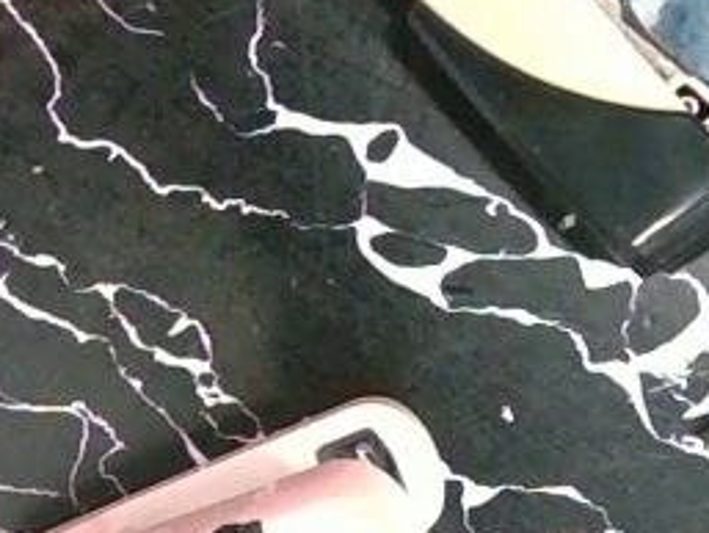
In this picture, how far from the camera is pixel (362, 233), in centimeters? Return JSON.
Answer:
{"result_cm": 21}
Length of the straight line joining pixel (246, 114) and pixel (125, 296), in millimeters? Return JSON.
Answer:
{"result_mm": 43}
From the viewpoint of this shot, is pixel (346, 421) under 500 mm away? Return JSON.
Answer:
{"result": true}
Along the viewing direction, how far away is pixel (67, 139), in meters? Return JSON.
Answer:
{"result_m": 0.21}
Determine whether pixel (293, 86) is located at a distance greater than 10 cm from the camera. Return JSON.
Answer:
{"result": true}
